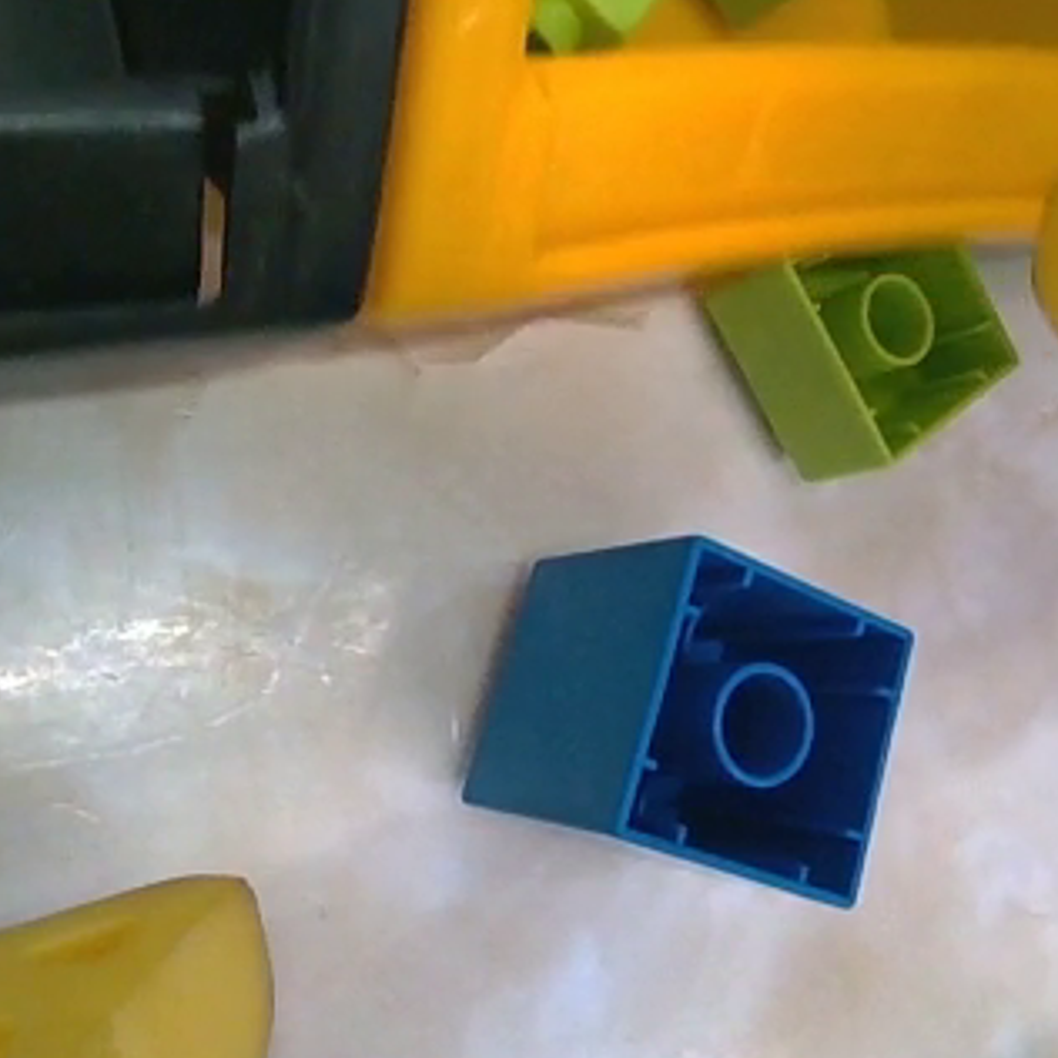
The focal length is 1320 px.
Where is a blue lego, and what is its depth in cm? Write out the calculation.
Location: (691, 708)
Edge pixels: (657, 848), (739, 554)
Apparent size = √((739 - 657)² + (848 - 554)²) = 305 px
Actual size ≈ 3.2 cm
Depth = focal length · actual size / apparent size = 1320 · 3.2 / 305 = 13.8 cm
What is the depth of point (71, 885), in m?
0.14
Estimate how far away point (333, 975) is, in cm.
15.3
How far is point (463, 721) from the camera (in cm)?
16.5
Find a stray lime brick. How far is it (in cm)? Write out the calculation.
Location: (862, 356)
Edge pixels: (755, 396), (981, 288)
Apparent size = √((981 - 755)² + (396 - 288)²) = 250 px
Actual size ≈ 3.7 cm
Depth = focal length · actual size / apparent size = 1320 · 3.7 / 250 = 19.5 cm
